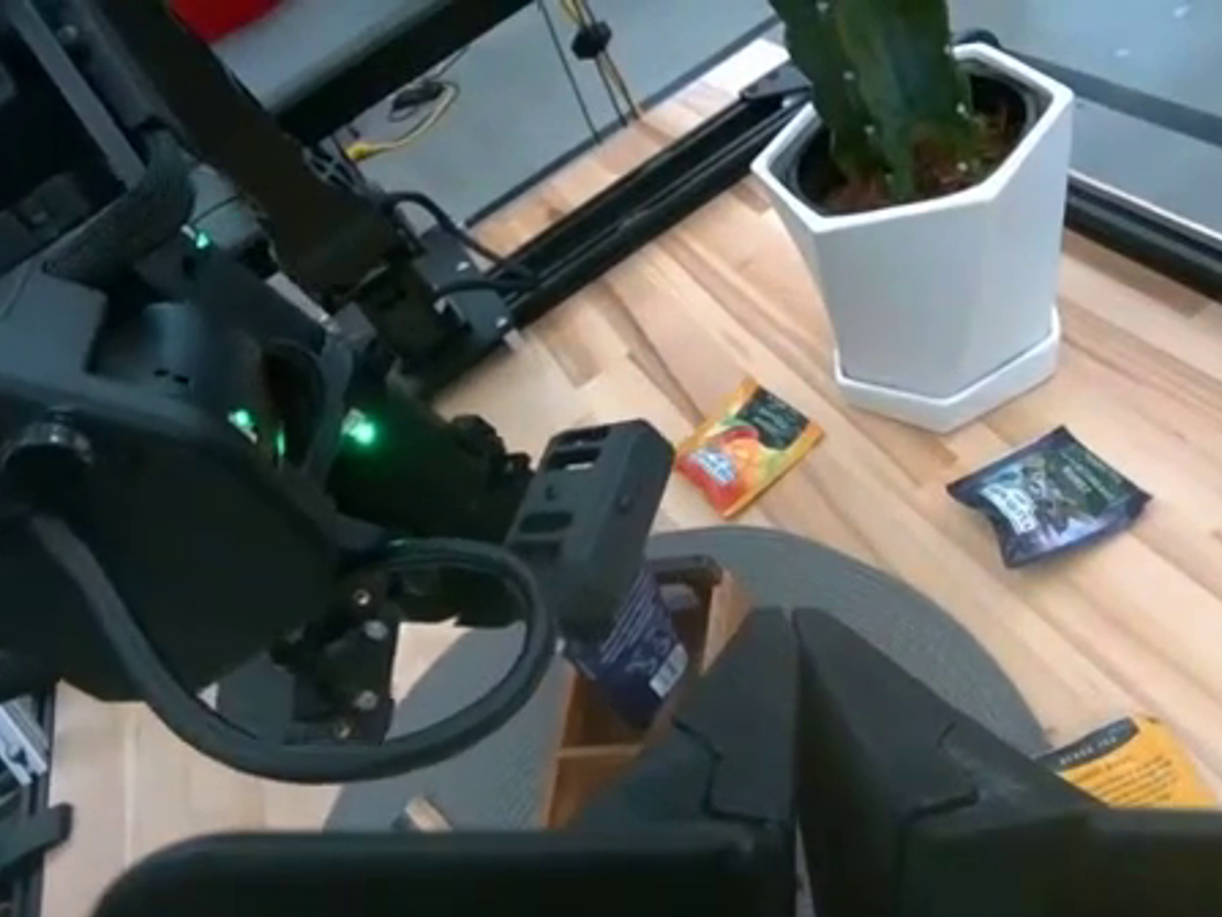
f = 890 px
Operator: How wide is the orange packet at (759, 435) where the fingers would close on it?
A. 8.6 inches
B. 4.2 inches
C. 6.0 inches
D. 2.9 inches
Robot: D
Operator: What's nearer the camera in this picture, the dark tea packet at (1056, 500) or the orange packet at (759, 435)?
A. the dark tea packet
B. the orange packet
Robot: A
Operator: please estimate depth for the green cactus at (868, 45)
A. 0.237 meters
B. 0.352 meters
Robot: B
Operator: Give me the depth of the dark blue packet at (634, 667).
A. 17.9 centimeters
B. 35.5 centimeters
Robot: B
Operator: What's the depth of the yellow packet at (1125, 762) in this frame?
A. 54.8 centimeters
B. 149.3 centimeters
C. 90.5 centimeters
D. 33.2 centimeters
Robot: D
